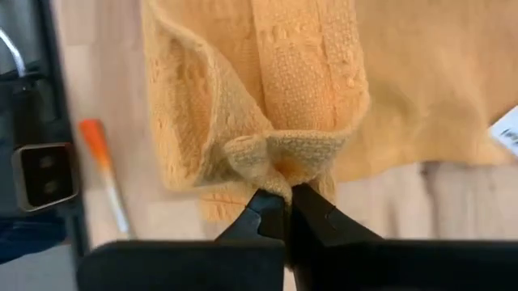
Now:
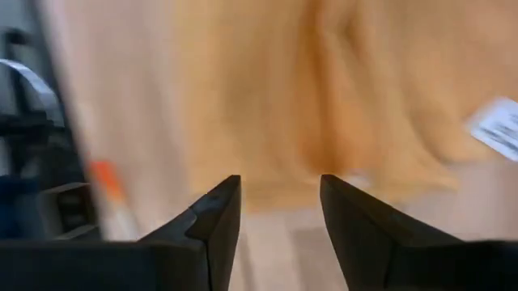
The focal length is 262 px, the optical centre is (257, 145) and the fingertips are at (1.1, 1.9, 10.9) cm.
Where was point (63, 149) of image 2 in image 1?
[43, 98]
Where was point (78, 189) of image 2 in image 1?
[54, 149]
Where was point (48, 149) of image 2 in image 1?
[17, 98]
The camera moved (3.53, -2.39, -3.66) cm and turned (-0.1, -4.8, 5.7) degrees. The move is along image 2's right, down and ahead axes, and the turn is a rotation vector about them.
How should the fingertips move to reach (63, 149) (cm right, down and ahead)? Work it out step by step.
In image 1: (43, 98)
Lens distortion: small
Corrected for the turn = (43, 98) rotated by (0.1, 4.8, -5.7) degrees = (74, 120)
Shift in y = 120 - 149 = -29 px
Pixels from centre = 120 - 145 = -25 px
Depth = (focal length * move down - pixels from centre * move ahead) / shift = (262 * (-2.39) - (-25) * (-3.66)) / (-29) = (-626.18 - 91.5) / (-29) = -717.68 / (-29) = 24.7 cm
Right of the camera ~ -18.5 cm
Down from the camera ~ 0.3 cm
Offset = (right, down, depth) - fingertips = (-18.5, 0.3, 24.7) - (1.1, 1.9, 10.9) = (-19.6, -1.6, 13.8) cm
Would closing now pinch that exact spot? no
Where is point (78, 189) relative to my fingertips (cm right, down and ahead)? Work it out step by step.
In image 1: (54, 149)
Lens distortion: small
Corrected for the turn = (54, 149) rotated by (0.1, 4.8, -5.7) degrees = (88, 166)
Shift in y = 166 - 189 = -23 px
Pixels from centre = 166 - 145 = 21 px
Depth = (focal length * move down - pixels from centre * move ahead) / shift = (262 * (-2.39) - 21 * (-3.66)) / (-23) = (-626.18 - (-76.86)) / (-23) = -549.32 / (-23) = 23.9 cm
Right of the camera ~ -16.5 cm
Down from the camera ~ 4.0 cm
Offset = (right, down, depth) - fingertips = (-16.5, 4.0, 23.9) - (1.1, 1.9, 10.9) = (-17.6, 2.1, 13.0) cm
Would closing now pinch that exact spot? no
